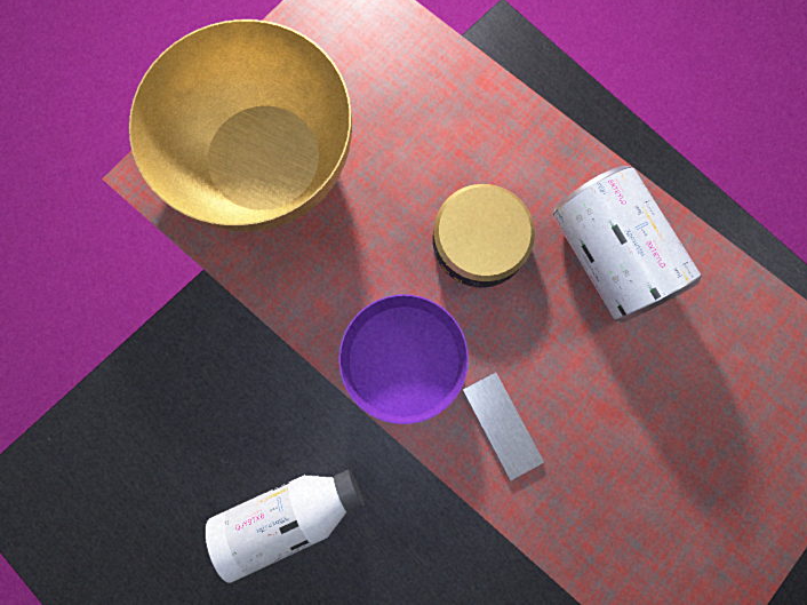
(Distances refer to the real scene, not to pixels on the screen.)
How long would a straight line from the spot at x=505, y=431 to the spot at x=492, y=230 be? 168 mm.
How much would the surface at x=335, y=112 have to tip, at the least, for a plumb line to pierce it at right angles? 59°.
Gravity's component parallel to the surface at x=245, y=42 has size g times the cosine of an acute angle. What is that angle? 13°.
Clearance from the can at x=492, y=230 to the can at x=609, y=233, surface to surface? 18 mm.
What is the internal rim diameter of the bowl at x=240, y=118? 171 mm.
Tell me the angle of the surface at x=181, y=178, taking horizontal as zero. 54°.
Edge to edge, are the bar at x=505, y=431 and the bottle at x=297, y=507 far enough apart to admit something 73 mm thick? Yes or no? Yes.
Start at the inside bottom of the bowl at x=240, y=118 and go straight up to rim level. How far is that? 71 mm.
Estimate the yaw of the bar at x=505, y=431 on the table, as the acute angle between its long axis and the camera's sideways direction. 63°.
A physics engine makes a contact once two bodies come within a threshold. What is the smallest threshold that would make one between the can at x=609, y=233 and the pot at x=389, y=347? 117 mm.
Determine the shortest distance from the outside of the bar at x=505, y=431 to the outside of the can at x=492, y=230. 74 mm.
